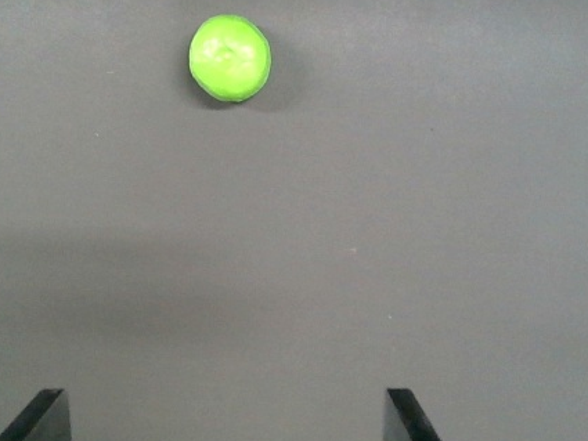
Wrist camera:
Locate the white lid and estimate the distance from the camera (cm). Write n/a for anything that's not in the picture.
n/a
Checking: how far is the point at <302, 55> from my camera right now? Tell me briefly.
About 52.7 cm from the camera.
Is there an apple in this image?
yes
Give the depth of the point at <487, 195> relative to the camera. Answer in a sentence.
It's about 56.8 cm away.
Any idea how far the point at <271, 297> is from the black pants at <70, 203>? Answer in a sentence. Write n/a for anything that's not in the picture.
n/a
